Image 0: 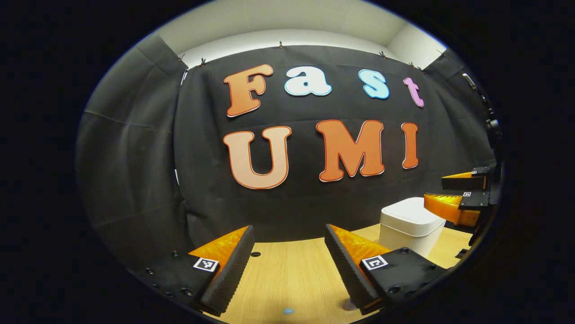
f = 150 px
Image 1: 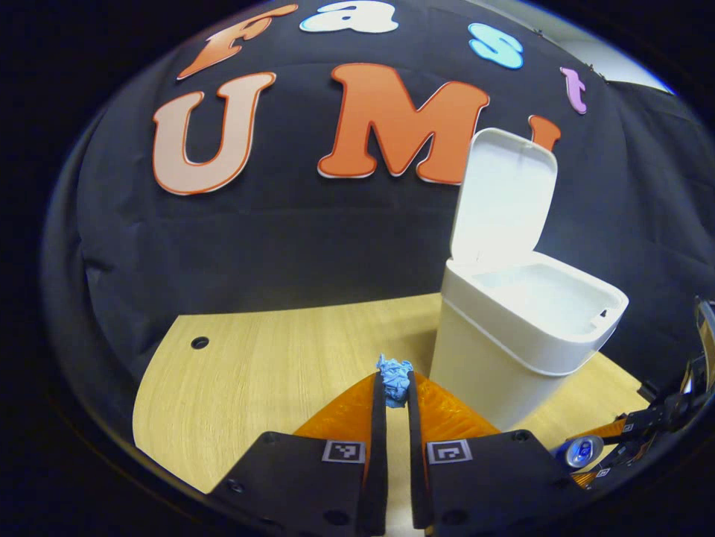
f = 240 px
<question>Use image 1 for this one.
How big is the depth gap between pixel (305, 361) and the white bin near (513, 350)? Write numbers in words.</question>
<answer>twenty-nine centimetres</answer>
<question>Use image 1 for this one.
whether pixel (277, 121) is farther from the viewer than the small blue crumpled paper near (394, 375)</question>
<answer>yes</answer>
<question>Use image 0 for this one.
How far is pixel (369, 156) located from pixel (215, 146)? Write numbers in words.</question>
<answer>seventy-six centimetres</answer>
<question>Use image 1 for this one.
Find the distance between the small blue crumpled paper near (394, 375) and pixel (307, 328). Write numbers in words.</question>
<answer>forty-seven centimetres</answer>
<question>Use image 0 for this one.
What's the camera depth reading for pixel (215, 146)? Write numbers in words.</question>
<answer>sixty-six centimetres</answer>
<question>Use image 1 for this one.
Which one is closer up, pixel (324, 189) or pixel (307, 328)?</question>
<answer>pixel (324, 189)</answer>
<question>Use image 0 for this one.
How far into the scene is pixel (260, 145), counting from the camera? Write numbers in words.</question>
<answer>sixty-three centimetres</answer>
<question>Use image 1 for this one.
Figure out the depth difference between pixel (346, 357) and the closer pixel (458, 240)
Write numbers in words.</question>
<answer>twenty centimetres</answer>
